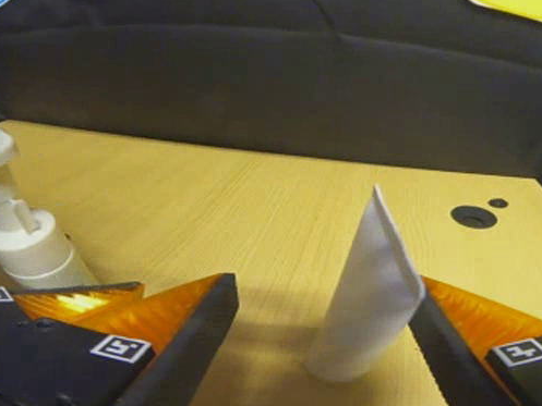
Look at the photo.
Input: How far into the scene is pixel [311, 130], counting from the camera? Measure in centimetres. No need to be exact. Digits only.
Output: 46
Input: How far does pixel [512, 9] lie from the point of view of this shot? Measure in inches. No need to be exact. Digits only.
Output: 10
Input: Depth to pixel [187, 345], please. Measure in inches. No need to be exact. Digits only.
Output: 4
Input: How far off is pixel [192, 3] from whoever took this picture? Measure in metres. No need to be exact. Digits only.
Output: 0.35
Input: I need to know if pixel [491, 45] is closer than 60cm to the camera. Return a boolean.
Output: true
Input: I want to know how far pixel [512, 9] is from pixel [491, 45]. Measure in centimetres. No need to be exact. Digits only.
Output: 7
